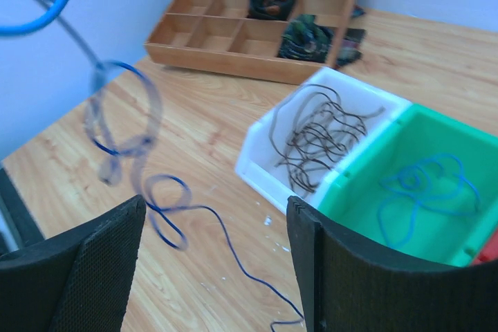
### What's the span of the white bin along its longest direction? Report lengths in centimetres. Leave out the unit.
18.5

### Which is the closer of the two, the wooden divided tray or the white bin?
white bin

